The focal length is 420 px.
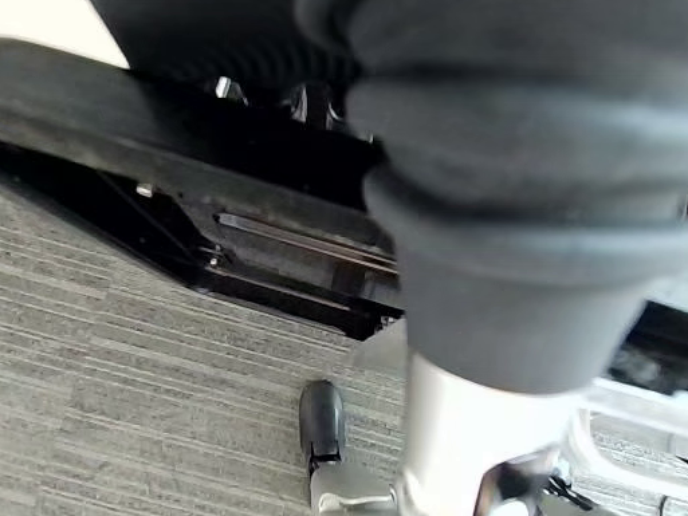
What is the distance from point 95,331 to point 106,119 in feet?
2.155

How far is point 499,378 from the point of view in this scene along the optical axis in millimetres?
67

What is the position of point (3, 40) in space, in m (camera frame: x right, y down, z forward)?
(-0.064, -0.041, 0.081)

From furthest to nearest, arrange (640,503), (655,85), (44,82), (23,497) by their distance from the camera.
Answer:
(640,503)
(23,497)
(44,82)
(655,85)

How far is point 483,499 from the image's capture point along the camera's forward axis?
0.320ft

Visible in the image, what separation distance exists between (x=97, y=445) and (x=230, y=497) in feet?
0.698

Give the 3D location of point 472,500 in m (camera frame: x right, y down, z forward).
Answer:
(0.032, 0.060, 0.099)

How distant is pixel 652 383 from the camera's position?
12.9 centimetres

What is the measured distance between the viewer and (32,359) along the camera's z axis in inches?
24.05

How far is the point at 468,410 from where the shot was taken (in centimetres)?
7.5

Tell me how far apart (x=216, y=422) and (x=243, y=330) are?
14.6 centimetres

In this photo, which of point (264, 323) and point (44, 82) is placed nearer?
point (44, 82)

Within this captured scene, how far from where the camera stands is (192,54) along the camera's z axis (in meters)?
0.082

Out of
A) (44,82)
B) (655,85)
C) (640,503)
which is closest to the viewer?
(655,85)

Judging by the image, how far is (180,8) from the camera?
0.070m

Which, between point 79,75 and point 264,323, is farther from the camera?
point 264,323

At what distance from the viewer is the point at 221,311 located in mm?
650

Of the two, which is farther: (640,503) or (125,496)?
(640,503)

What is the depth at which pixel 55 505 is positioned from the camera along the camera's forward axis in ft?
1.886

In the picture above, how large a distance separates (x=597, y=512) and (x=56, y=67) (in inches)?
25.33

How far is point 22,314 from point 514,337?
30.19 inches

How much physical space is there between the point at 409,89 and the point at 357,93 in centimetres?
1.1

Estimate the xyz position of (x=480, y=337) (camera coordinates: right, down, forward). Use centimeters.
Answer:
(2.1, 1.2, 6.3)
